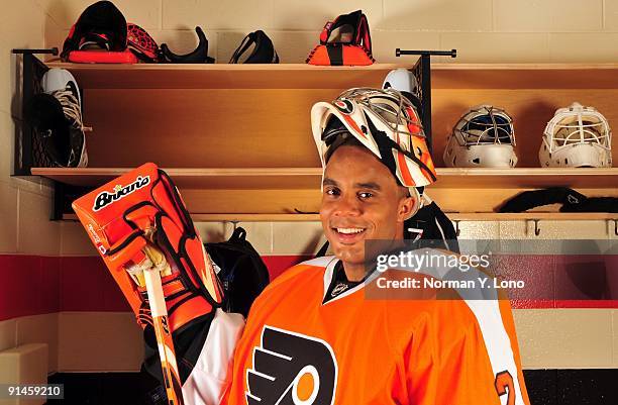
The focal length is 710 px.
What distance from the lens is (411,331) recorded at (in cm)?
122

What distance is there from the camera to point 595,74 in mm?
2203

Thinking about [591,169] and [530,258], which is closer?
[591,169]

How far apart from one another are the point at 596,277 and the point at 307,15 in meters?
1.31

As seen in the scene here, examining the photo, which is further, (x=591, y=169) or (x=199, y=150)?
(x=199, y=150)

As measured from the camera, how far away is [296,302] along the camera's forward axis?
1.46 m

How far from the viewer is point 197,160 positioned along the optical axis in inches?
94.7

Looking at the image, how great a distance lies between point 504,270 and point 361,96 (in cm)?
127

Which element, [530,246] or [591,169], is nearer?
[591,169]

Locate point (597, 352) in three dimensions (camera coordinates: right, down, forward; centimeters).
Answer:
(96, 50, 237)

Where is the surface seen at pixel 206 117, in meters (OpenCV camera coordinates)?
(-0.35, -0.29, 2.42)

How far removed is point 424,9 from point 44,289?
5.09ft

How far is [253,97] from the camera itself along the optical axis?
242cm

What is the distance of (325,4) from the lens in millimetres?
2443

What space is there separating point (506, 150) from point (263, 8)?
956mm

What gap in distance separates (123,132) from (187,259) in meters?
0.97

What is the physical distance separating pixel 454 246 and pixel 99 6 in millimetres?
1239

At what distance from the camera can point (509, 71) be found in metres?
2.17

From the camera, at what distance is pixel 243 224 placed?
7.88 feet

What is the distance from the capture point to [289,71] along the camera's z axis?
2146 mm

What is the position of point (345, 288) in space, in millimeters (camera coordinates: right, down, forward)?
(72, 168, 1394)
